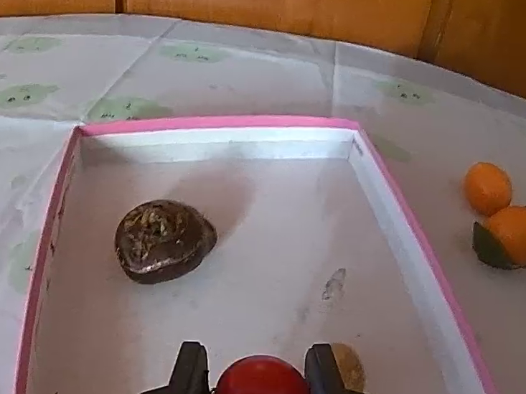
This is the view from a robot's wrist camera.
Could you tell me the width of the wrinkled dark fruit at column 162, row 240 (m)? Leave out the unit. 0.049
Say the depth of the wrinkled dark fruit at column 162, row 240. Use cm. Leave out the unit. 20.5
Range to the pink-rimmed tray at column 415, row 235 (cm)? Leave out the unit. 22.2
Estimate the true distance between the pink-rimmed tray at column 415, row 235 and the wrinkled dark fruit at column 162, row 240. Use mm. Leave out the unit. 130
